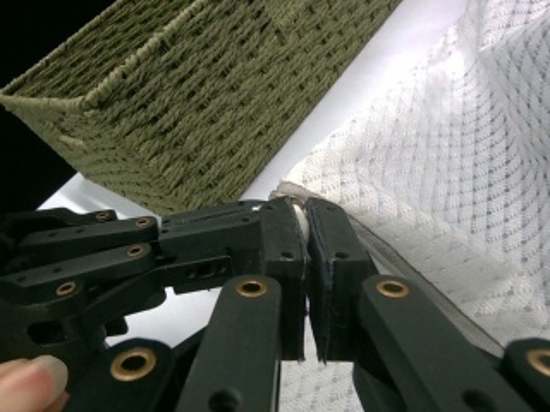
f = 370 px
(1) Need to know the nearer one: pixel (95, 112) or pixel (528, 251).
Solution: pixel (528, 251)
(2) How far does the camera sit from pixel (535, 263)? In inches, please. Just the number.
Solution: 6.0
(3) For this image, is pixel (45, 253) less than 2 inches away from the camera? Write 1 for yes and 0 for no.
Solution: 0
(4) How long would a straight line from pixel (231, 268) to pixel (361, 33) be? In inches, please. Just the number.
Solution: 11.3
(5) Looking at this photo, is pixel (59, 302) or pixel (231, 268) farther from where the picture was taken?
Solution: pixel (231, 268)
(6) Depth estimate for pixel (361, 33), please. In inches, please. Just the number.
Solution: 13.1
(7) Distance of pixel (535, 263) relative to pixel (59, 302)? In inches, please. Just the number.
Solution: 6.7
